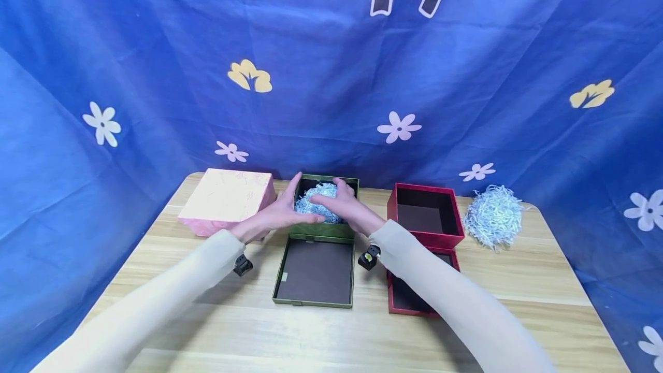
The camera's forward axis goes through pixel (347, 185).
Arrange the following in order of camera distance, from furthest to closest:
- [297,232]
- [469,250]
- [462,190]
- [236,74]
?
[462,190], [469,250], [297,232], [236,74]

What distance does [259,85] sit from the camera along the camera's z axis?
1.380 feet

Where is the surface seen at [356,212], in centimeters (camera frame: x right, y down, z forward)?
(1.6, 5.2, 42.8)

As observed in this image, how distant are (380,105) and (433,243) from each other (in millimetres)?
350

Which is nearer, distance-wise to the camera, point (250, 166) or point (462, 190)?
point (250, 166)

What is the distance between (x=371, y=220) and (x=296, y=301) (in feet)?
0.738

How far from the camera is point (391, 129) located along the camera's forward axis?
499mm

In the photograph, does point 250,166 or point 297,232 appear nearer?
point 297,232

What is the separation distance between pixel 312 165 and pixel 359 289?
33.5 centimetres

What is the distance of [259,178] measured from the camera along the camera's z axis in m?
0.554

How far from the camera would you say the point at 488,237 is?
596mm

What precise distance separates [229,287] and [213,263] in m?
0.146

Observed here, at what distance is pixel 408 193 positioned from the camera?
2.435 ft

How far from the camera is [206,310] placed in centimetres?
46.2

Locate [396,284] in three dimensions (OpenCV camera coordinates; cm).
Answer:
(9.8, 21.5, 48.0)

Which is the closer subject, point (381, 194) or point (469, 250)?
point (469, 250)

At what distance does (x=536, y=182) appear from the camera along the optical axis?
25.40 inches

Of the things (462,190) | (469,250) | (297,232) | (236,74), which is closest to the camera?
(236,74)

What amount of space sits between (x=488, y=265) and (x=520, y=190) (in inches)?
10.09

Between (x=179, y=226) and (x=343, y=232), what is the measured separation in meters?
0.395

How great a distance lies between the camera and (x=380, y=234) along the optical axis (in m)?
0.401

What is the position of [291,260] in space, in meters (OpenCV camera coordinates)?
(-0.122, 0.183, 0.537)

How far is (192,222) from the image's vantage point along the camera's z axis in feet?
1.617
